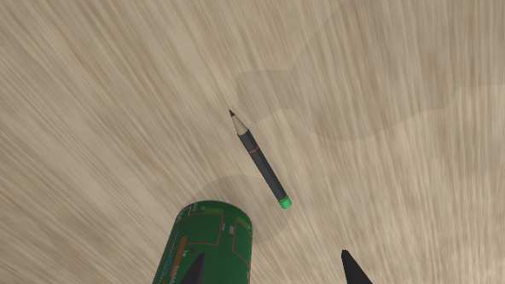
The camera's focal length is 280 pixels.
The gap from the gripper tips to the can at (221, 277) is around 64 mm.
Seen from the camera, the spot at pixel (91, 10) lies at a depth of 154 mm.
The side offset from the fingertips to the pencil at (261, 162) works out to 7 mm to the left.
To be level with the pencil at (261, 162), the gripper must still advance 81 mm.
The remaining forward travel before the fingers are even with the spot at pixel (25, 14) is 91 mm.
